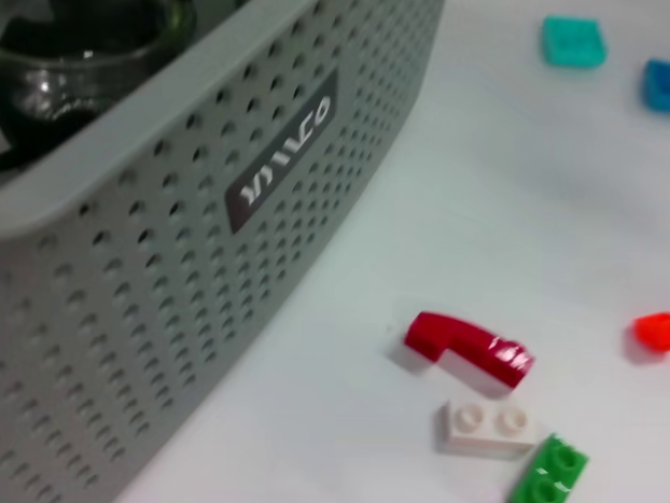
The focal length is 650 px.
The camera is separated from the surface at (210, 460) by 24 centimeters.
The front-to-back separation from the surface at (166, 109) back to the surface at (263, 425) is 13 centimeters.
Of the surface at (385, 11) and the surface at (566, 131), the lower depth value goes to the surface at (385, 11).
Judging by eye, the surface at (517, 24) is 41 centimeters from the camera.
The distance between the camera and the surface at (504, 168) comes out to 34 centimeters.
